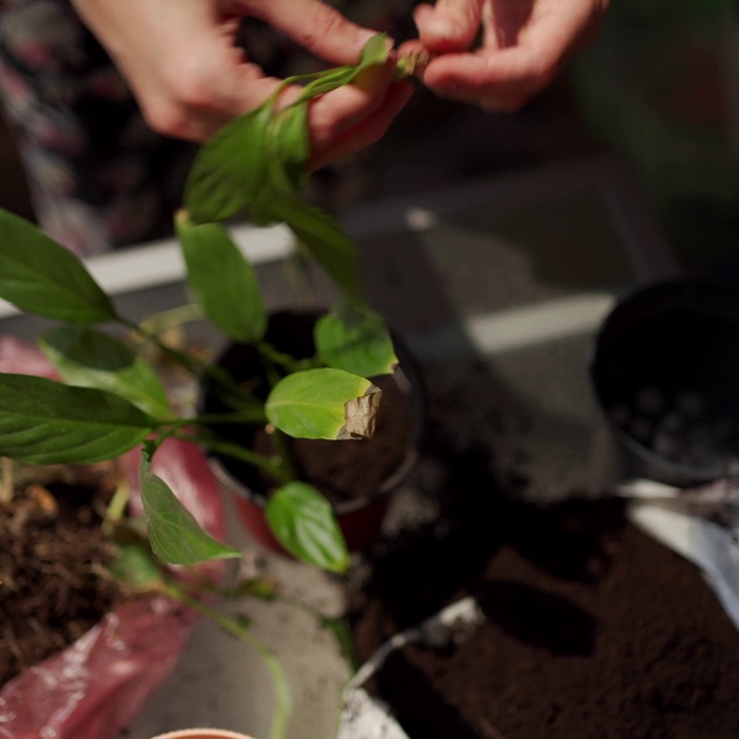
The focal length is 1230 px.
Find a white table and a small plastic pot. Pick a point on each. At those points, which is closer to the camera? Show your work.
White table: pixel (429, 289), depth ≈ 82.2 cm
Small plastic pot: pixel (250, 480), depth ≈ 66.0 cm
Depths: 66.0 < 82.2
Closer: small plastic pot
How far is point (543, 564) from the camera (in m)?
0.662
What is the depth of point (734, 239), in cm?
103.0
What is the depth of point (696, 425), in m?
0.722
